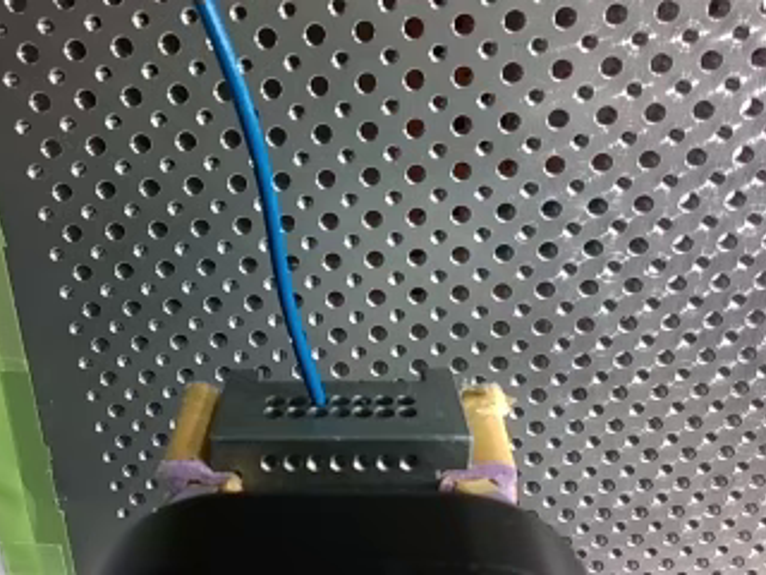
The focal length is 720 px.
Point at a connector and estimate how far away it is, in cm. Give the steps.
Pixel: (338, 420)
Opposite edges: (209, 430), (465, 430)
Apparent size = 465 - 209 = 256 px
Physical size ≈ 4.2 cm
Depth = focal length × physical size / apparent size = 720 × 4.2 / 256 = 11.8 cm
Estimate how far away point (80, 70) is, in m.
0.303
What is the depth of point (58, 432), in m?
0.389
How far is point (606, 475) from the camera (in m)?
0.390
